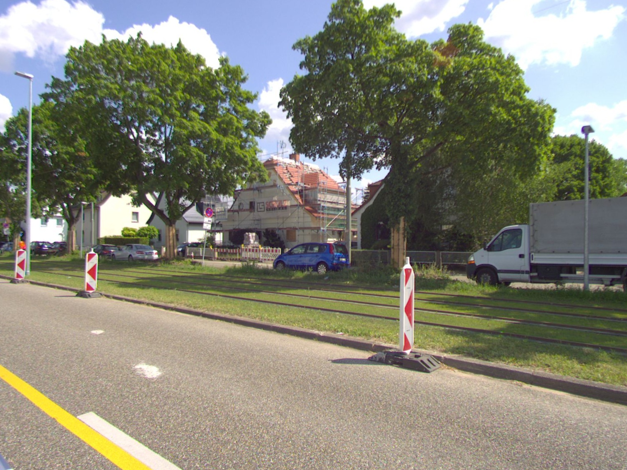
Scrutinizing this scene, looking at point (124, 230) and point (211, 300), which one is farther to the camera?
point (124, 230)

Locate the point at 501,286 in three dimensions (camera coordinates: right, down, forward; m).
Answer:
(5.92, 1.58, 13.37)

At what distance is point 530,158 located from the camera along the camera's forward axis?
1356cm

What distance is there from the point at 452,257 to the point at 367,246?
8.95m

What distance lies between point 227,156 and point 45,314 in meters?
19.8

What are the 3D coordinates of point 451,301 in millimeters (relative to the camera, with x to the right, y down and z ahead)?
(3483, 1637, 10678)

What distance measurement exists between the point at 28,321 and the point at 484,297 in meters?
10.6

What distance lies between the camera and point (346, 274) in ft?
56.6

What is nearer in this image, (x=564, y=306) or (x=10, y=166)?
(x=564, y=306)

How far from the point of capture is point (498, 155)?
553 inches

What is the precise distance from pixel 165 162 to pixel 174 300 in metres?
18.6

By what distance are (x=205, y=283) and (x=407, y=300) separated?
7.94 meters

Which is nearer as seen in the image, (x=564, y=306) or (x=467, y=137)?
(x=564, y=306)

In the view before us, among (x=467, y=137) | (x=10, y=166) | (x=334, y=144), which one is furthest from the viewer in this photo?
(x=10, y=166)

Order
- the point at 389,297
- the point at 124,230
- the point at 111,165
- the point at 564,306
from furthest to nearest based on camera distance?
the point at 124,230 → the point at 111,165 → the point at 389,297 → the point at 564,306

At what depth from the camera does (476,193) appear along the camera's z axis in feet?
70.5

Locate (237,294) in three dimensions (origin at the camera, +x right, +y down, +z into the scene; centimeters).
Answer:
(-230, 173, 1247)

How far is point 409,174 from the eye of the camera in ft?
55.9

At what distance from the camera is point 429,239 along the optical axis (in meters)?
25.0

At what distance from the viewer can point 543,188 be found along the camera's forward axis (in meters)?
21.2

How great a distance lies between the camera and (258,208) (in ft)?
132

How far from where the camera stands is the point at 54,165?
37.4 metres

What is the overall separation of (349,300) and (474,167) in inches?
267
